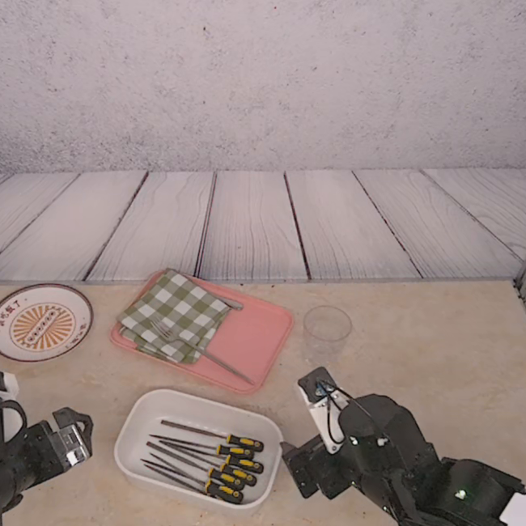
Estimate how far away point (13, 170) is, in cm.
107.4
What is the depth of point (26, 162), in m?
1.066
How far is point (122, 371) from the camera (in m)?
1.096
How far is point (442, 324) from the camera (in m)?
1.178
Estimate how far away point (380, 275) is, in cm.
127.1
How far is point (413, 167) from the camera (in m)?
1.075
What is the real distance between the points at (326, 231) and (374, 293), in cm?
16.4
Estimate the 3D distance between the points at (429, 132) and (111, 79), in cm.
53.1
